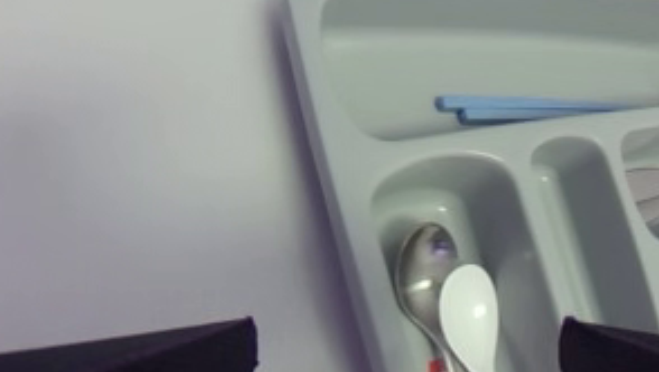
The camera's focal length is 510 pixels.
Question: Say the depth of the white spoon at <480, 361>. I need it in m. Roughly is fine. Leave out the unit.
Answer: 0.18

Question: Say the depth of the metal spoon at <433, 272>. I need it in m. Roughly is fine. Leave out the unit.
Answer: 0.19

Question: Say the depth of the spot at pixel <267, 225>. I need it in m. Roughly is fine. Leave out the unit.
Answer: 0.19

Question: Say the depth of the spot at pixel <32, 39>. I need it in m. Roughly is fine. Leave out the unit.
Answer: 0.19

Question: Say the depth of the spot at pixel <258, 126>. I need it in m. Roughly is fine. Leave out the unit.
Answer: 0.21

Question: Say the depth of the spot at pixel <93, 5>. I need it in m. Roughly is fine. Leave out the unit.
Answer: 0.20

